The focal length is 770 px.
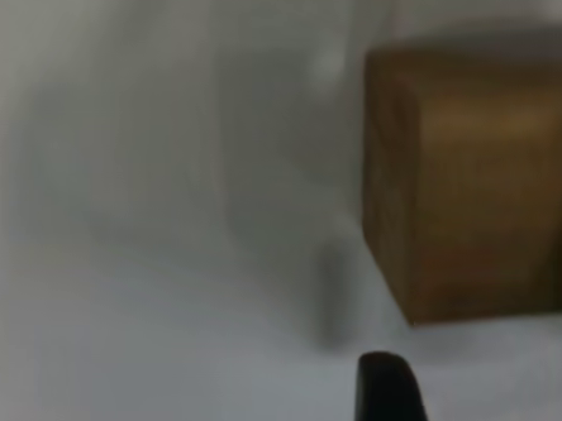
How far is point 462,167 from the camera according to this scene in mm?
105

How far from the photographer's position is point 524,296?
4.45 inches

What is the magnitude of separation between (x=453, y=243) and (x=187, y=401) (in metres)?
0.07

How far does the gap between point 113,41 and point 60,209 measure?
0.102 feet

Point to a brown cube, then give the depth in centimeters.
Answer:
[474, 181], 10.6 centimeters

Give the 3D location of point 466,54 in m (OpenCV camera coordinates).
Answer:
(0.031, -0.026, 0.134)

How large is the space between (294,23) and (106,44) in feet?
0.10

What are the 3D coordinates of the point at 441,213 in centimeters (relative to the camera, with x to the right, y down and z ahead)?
(2.2, 0.0, 10.7)

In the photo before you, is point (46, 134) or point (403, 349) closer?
point (46, 134)

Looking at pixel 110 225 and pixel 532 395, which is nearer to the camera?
pixel 110 225

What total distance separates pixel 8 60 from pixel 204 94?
32 millimetres

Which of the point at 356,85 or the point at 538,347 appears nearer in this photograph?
the point at 356,85

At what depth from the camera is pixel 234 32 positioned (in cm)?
12.7

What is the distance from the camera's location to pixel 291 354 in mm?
150

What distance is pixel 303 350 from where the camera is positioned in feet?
0.49

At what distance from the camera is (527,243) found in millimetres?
110

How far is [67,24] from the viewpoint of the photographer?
12.5cm

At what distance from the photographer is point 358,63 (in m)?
0.13
